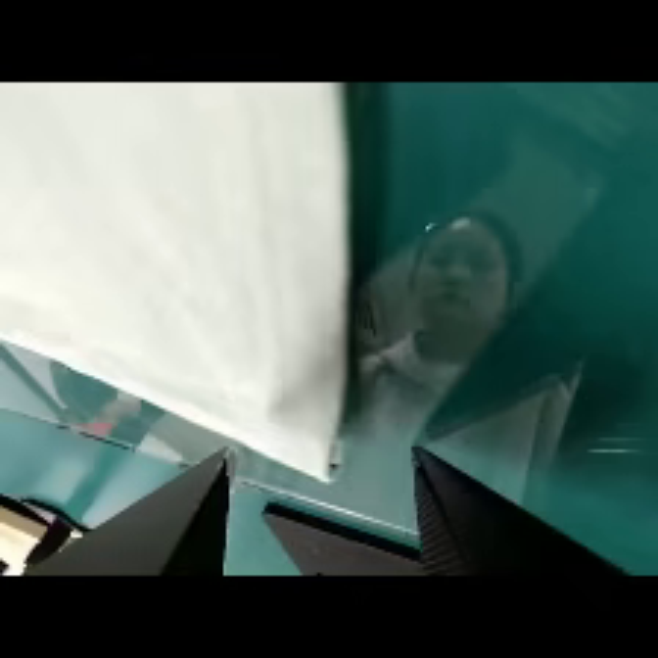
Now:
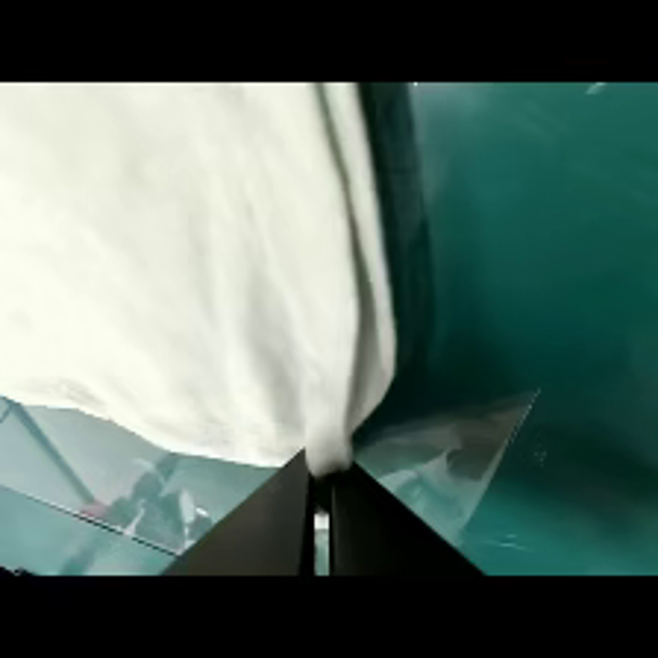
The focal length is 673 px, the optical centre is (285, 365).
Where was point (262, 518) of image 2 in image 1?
on the gripper
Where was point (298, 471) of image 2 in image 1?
on the gripper
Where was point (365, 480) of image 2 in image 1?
on the gripper
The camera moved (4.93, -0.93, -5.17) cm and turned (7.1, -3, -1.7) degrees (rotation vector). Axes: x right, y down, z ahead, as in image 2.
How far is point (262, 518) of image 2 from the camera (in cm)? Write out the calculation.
Same point in image 1: it moves with the camera, so can't triangulate
Estimated depth ≈ 12.3 cm
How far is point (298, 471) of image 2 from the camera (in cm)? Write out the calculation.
Same point in image 1: it moves with the camera, so can't triangulate
Estimated depth ≈ 14.8 cm
